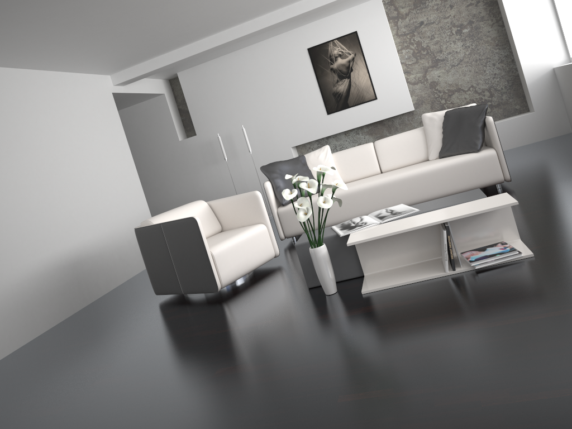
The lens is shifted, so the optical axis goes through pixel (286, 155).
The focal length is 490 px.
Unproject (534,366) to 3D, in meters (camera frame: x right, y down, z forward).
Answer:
(0.86, 0.73, 1.71)

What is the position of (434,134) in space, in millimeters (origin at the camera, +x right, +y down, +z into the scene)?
(1511, -214, 4991)

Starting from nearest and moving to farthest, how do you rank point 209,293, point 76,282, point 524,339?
point 524,339
point 209,293
point 76,282

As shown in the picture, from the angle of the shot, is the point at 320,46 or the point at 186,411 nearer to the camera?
the point at 186,411

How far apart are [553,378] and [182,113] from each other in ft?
23.1

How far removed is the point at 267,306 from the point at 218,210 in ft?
5.05

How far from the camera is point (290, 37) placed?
715 centimetres

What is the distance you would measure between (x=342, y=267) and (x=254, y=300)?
0.68 m

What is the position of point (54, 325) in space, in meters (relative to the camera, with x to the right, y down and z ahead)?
(-2.13, 1.56, 4.52)

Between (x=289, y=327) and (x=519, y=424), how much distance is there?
4.83ft

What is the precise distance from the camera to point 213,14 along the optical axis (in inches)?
205

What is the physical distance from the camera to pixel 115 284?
546 centimetres

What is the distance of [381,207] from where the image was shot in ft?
15.3

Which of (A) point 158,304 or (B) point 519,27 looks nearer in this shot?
(A) point 158,304

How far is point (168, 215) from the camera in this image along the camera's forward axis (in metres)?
4.30

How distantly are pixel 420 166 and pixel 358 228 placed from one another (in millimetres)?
1768

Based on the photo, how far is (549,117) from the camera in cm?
640

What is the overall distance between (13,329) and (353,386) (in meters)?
3.40

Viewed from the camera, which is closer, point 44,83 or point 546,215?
point 546,215

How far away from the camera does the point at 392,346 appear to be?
2.16 m

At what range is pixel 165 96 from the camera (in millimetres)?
7771

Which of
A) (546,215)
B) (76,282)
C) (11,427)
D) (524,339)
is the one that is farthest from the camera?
(76,282)

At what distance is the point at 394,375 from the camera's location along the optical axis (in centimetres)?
193
